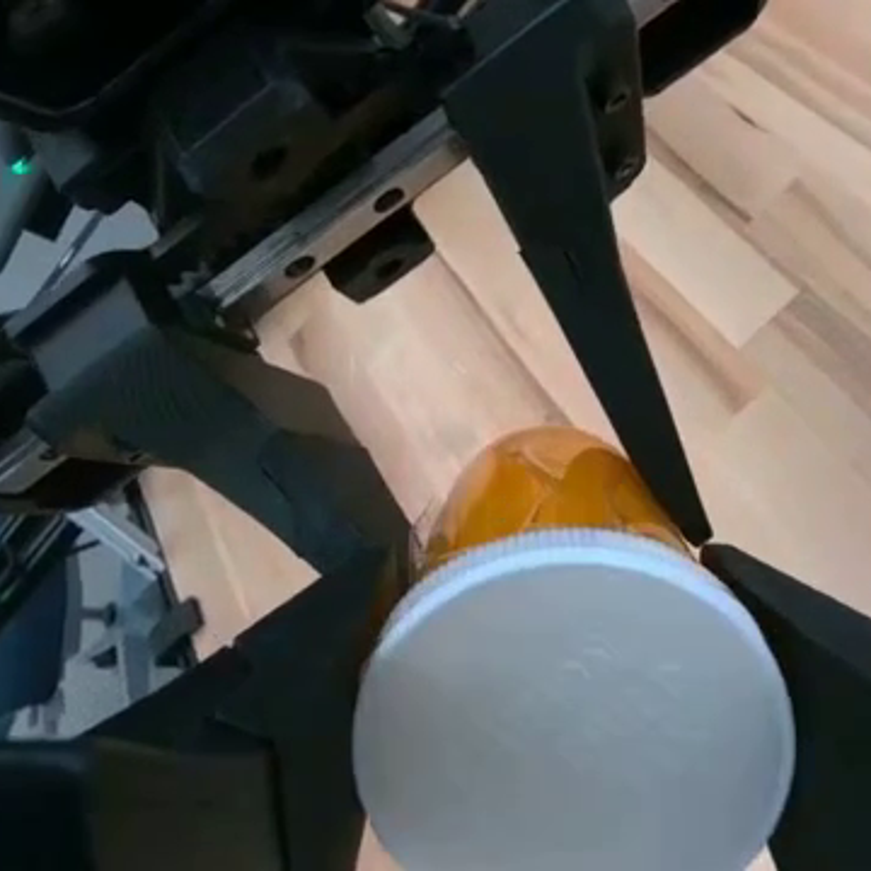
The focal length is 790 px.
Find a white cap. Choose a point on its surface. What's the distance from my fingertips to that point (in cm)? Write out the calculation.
Where the fingertips would meet: at (556, 575), depth ~ 10.9 cm
White cap: at (574, 727), depth ~ 7.5 cm
Forward = object depth - fingertip depth = 7.5 - 10.9 = -3.4 cm
Right of the fingertips ~ -0.1 cm
Down from the fingertips ~ 0.9 cm
Distance = sqrt(forward**2 + right**2 + down**2) = sqrt((-3.4)**2 + (-0.1)**2 + 0.9**2) = 3.5 cm
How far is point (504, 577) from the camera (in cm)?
7.3
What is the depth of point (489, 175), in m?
0.113
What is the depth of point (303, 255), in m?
0.141
